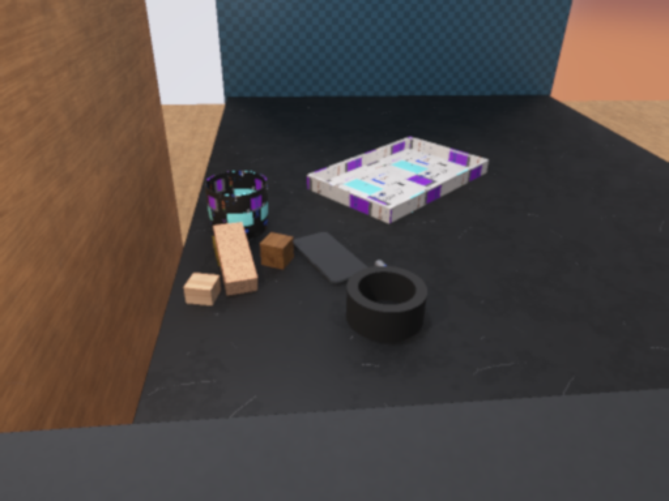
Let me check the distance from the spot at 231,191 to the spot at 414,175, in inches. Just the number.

16.2

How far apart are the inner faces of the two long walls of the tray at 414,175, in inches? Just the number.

8.1

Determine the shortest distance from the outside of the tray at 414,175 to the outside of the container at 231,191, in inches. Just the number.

5.9

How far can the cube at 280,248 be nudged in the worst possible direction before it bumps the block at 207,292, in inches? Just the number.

3.4

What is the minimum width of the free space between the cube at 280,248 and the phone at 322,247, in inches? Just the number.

0.5

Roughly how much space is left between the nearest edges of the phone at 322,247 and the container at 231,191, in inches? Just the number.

2.4

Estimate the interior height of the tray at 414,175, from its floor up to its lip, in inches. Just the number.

1.0

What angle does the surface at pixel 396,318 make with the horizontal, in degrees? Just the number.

89

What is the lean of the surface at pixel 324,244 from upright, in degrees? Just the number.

90

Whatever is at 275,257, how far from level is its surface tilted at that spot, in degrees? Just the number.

90

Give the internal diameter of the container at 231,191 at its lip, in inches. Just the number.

3.9

